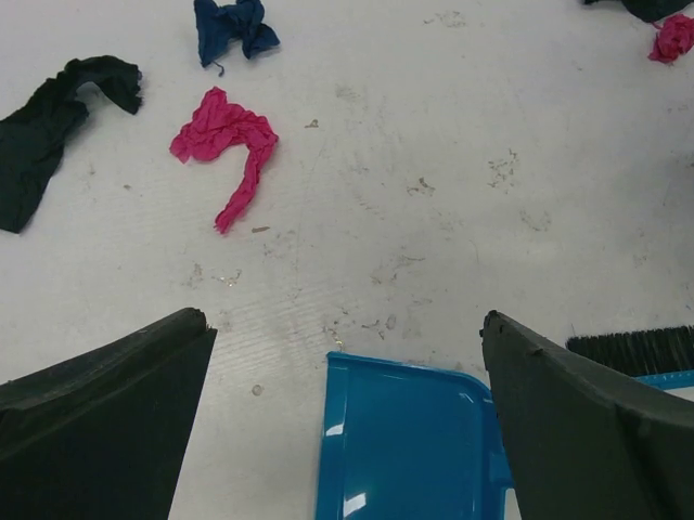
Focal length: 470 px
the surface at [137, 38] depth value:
0.365 m
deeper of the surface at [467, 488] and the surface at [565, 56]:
the surface at [565, 56]
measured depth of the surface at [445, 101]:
0.378 m
